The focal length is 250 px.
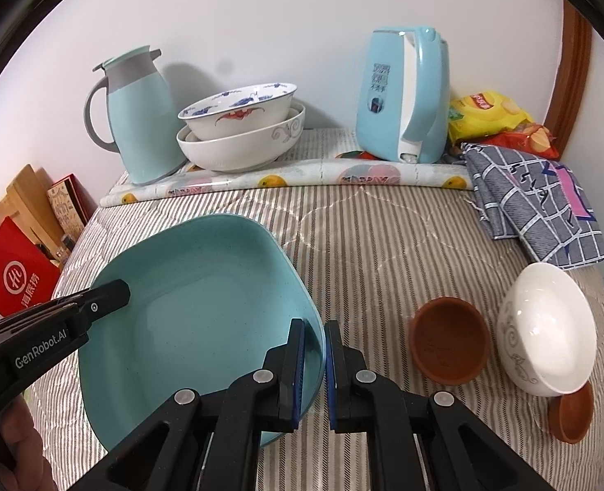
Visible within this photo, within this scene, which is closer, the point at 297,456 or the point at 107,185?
the point at 297,456

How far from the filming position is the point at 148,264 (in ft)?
0.505

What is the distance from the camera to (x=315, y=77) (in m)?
0.380

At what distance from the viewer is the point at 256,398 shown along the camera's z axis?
65mm

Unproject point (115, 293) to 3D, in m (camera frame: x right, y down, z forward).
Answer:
(-0.125, 0.029, 0.133)

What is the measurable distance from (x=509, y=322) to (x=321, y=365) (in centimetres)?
15.2

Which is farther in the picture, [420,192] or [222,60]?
[222,60]

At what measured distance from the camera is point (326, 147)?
0.391 meters

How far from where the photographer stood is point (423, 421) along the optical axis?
0.181 feet

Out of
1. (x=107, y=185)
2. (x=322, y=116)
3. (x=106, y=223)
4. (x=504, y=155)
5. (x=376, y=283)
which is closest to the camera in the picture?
(x=376, y=283)

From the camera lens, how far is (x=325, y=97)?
40.9 cm

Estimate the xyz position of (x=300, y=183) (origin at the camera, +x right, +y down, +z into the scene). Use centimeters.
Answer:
(-0.2, -8.0, 31.8)

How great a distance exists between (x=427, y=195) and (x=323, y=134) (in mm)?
223

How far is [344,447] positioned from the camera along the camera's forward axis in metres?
0.139

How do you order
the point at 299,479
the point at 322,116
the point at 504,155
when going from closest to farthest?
the point at 299,479, the point at 504,155, the point at 322,116

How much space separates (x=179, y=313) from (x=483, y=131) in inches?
18.78

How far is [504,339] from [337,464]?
0.159 m

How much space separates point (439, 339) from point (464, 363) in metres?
0.031

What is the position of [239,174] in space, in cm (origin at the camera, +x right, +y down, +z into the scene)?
(-8.5, -9.8, 32.8)

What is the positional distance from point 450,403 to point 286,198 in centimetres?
28.8

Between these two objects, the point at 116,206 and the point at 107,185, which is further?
the point at 107,185

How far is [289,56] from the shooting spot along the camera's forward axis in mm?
351

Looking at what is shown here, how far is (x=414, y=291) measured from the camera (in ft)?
0.711
